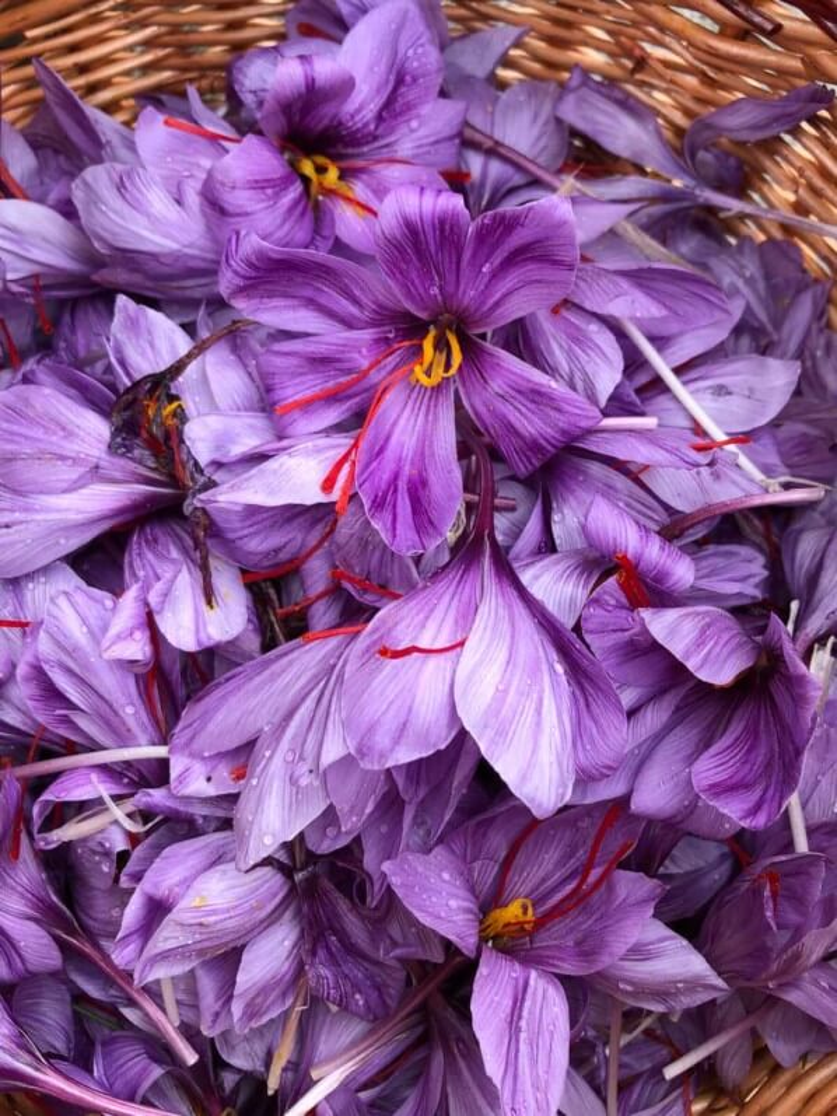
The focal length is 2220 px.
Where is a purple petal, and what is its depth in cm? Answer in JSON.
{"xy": [410, 681], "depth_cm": 29.3}
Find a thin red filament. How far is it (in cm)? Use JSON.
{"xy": [359, 443], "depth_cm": 31.1}
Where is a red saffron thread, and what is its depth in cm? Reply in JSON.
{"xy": [342, 382], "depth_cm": 32.1}
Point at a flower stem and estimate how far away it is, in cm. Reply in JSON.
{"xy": [689, 399], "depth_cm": 34.3}
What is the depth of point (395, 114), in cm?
34.6
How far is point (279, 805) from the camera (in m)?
0.303
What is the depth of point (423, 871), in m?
0.304
